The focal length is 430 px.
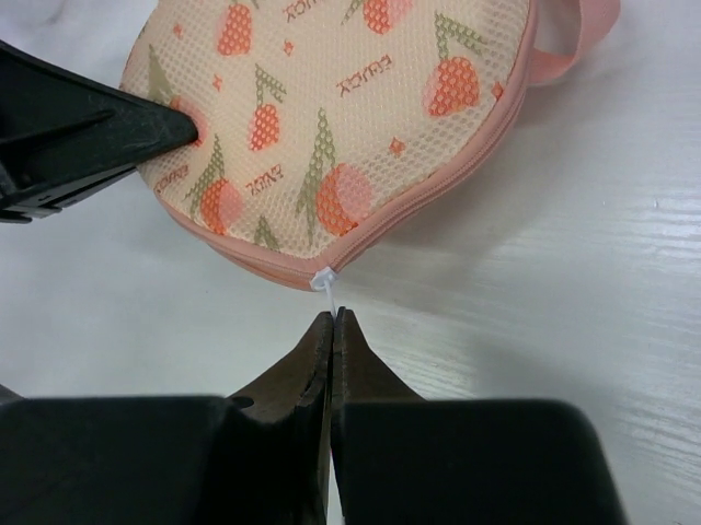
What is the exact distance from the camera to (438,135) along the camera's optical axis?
6.23 inches

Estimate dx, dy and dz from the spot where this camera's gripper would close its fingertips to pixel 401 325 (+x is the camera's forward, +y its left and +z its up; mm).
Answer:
(63, -29, -10)

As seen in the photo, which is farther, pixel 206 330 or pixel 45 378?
pixel 45 378

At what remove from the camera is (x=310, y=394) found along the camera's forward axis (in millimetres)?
79

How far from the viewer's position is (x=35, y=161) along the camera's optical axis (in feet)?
0.61

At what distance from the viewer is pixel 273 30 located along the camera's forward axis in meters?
0.19

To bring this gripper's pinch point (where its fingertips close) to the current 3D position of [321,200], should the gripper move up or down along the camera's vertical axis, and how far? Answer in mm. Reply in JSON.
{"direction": "up", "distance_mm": 45}

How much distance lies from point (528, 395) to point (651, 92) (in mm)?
130

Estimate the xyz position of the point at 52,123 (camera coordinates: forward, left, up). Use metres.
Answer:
(0.185, 0.130, 0.062)

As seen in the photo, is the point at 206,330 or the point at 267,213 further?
the point at 206,330

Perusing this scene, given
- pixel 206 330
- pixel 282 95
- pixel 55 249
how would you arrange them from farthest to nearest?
pixel 55 249 > pixel 206 330 > pixel 282 95

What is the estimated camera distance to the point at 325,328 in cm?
12.3

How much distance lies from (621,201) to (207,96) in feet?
0.61

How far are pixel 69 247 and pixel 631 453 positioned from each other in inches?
15.91

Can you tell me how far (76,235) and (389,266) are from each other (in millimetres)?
284

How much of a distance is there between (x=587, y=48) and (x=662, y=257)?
87mm

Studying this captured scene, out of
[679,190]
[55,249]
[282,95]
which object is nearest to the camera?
[679,190]

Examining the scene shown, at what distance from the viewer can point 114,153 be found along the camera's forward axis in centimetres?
19.2

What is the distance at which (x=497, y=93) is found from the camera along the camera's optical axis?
153mm

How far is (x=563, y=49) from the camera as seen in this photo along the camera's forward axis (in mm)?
186

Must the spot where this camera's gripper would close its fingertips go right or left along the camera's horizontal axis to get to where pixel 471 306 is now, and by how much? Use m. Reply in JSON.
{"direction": "right", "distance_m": 0.059}

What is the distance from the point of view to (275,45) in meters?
0.19

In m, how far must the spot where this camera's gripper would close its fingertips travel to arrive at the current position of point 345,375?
0.06

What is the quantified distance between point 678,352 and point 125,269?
0.33m

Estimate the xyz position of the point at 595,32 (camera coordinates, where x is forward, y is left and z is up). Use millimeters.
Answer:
(168, -95, 92)

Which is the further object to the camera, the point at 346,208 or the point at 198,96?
the point at 198,96

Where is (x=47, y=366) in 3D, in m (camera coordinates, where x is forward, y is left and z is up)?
(0.369, 0.263, -0.087)
